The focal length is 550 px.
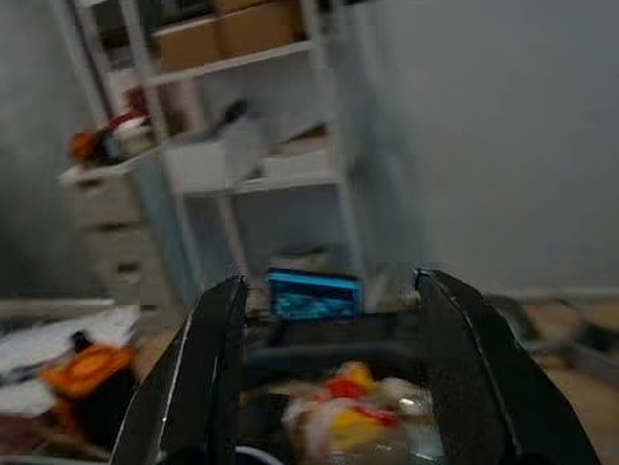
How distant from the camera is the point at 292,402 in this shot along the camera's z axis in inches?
15.40

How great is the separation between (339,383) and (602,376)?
178 mm

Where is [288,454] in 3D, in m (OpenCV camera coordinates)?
(-0.014, 0.141, 0.352)

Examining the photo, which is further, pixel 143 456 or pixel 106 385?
pixel 106 385

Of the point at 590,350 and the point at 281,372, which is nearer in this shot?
the point at 590,350

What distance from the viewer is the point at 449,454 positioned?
0.088m

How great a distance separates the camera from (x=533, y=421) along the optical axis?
0.232 feet

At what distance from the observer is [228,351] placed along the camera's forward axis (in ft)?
0.279

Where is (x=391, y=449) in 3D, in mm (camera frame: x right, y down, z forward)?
(43, 114, 294)

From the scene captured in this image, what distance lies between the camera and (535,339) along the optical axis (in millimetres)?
438

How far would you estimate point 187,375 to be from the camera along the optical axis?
0.076 meters

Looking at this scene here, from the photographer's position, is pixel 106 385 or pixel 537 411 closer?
pixel 537 411

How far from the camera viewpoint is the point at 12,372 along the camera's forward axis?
607 millimetres

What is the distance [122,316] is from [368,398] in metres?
0.409

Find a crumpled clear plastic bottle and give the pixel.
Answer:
(364, 462)

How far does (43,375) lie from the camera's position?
0.443 m

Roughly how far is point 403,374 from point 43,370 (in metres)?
0.293
